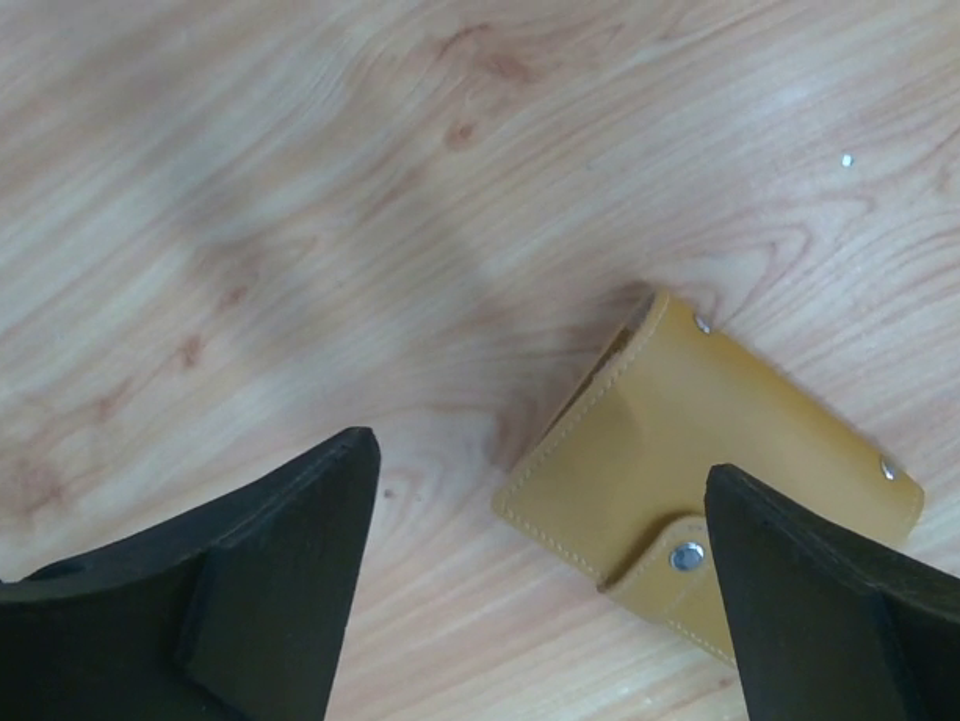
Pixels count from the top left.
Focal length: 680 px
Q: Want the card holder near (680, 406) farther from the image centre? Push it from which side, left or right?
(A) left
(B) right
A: A
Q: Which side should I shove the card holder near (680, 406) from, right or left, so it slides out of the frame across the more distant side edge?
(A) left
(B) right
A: B
